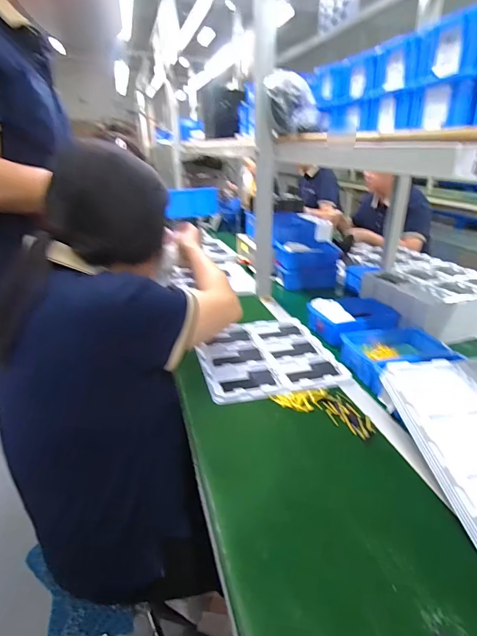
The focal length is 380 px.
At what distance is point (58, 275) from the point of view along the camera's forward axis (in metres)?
0.562

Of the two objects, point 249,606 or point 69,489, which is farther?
point 69,489

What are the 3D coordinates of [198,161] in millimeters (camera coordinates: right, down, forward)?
(-242, -1008, 2785)

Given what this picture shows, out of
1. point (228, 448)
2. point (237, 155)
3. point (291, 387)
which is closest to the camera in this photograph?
point (228, 448)

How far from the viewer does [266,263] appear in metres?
1.172

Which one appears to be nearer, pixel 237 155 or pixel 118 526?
pixel 118 526

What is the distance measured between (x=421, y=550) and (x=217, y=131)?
1.981 metres

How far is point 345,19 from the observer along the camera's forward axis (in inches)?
62.11

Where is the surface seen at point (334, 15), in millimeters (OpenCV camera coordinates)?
(384, -1144, 1634)

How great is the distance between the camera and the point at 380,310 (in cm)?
101.6

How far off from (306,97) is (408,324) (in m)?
0.605

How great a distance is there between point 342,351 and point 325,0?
1.587m

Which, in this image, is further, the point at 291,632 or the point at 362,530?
the point at 362,530

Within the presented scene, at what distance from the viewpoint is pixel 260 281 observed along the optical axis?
1.201 meters

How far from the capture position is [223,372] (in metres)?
0.771

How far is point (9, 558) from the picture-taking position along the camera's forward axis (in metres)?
1.272

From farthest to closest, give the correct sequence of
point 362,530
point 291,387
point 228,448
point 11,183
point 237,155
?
point 237,155 → point 11,183 → point 291,387 → point 228,448 → point 362,530

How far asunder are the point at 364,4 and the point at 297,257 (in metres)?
0.963

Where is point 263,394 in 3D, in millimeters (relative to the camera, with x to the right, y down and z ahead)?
(48, 146, 701)

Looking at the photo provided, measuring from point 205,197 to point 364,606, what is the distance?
985 mm

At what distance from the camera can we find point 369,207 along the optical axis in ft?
6.598

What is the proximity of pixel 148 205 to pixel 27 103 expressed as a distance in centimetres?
38.3

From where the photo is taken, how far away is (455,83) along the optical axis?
0.530 m
